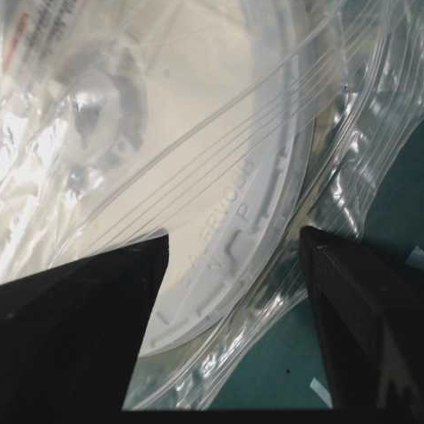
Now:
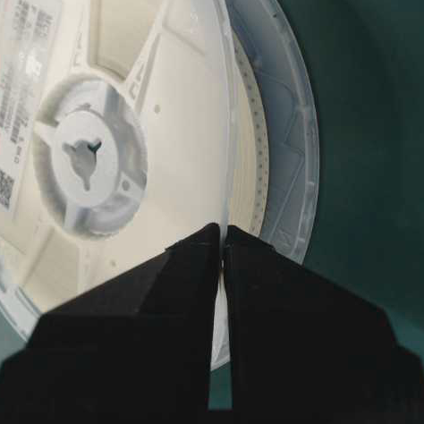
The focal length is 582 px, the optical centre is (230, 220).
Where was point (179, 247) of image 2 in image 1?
on the gripper
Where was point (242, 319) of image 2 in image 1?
on the gripper
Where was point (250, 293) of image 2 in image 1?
on the gripper
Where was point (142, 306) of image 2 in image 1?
on the gripper
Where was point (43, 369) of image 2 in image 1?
on the gripper
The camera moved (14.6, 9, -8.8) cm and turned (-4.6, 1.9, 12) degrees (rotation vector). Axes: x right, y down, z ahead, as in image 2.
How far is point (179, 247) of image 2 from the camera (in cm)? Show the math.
Same point in image 1: it moves with the camera, so can't triangulate
Estimated depth ~ 13.1 cm
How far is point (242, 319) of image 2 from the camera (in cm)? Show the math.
Same point in image 1: it moves with the camera, so can't triangulate
Estimated depth ~ 8.9 cm
